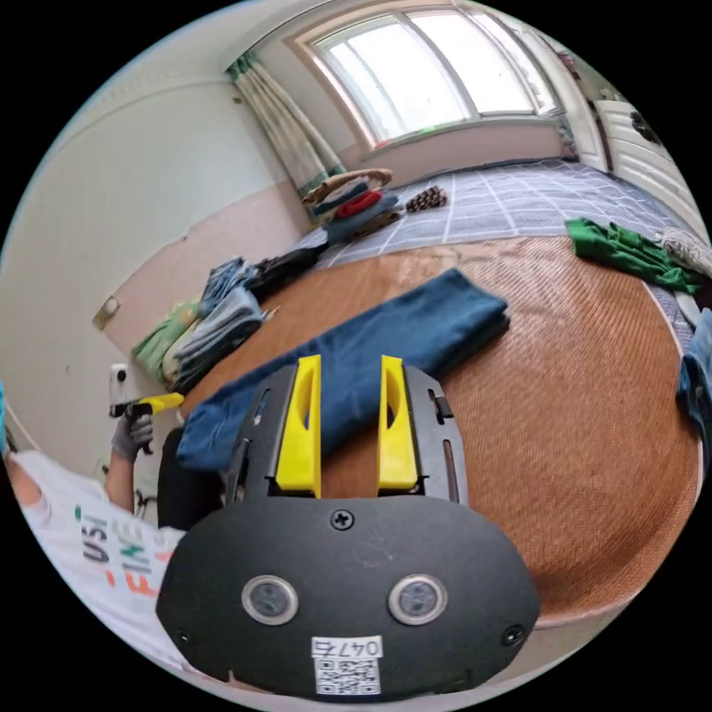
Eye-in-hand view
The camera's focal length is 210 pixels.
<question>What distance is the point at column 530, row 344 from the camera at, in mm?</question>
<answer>315 millimetres</answer>
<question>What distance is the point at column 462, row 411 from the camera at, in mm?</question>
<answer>312 millimetres</answer>
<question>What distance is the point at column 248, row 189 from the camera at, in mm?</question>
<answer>1838 millimetres</answer>
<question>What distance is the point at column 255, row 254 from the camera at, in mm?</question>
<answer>2065 millimetres</answer>
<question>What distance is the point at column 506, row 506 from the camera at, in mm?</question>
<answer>195 millimetres</answer>
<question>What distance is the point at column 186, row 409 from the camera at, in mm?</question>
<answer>770 millimetres</answer>
